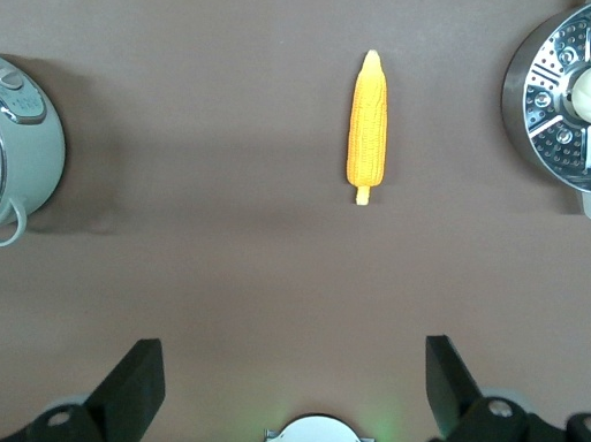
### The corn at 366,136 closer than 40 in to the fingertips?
Yes

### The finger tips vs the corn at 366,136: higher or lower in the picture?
Lower

